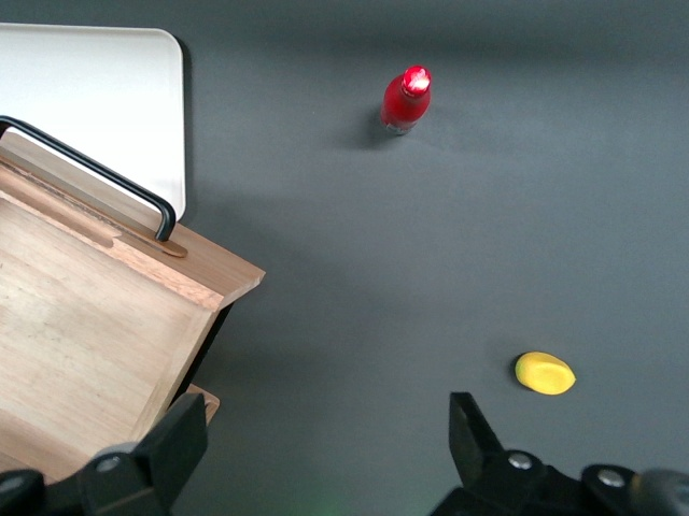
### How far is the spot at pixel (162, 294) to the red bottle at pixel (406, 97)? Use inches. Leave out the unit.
12.5

